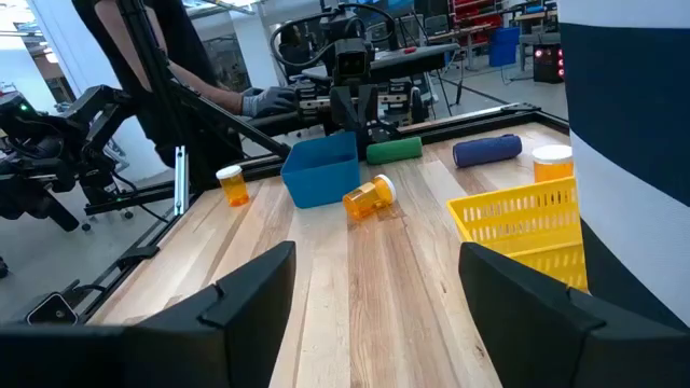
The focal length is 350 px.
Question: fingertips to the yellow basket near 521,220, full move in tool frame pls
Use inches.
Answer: right 7.0, then down 3.9, then forward 9.6

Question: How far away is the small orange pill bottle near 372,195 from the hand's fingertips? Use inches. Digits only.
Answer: 16.0

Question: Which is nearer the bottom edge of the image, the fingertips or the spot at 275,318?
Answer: The spot at 275,318.

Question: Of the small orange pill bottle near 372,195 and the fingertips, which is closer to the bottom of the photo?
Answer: The fingertips.

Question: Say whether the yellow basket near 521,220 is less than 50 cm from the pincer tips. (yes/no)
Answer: Yes.

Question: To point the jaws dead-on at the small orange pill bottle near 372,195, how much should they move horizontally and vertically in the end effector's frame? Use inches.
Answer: right 1.1, then down 4.9

